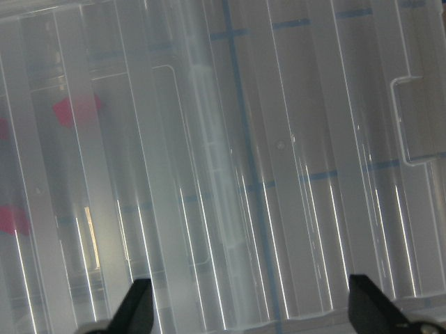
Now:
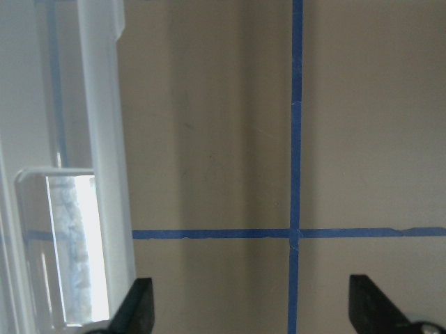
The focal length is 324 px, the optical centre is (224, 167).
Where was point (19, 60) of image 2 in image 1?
[213, 75]
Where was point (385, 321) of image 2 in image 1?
on the gripper
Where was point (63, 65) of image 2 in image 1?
[242, 74]
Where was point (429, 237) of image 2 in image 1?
out of view
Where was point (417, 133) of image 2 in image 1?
out of view
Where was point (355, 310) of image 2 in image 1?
on the gripper
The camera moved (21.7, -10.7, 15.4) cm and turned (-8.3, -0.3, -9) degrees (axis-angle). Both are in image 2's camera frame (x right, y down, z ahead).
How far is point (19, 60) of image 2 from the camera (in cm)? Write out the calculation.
In image 1: (213, 75)
Lens distortion: small
Without the rotation = (213, 75) rotated by (8.3, 0.3, 9) degrees = (233, 21)
Disparity in x = 233 − 19 = 214 px
Pixels from centre = 233 − 224 = 9 px
Depth = (focal length × move right − pixels from centre × move ahead) / disparity = (324 × 21.7 − 9 × 15.4) / 214 = (7030.8 − 138.6) / 214 = 6892.2 / 214 = 32.2 cm
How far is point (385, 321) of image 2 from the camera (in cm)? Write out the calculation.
In image 1: it moves with the camera, so can't triangulate
Estimated depth ≈ 11.1 cm
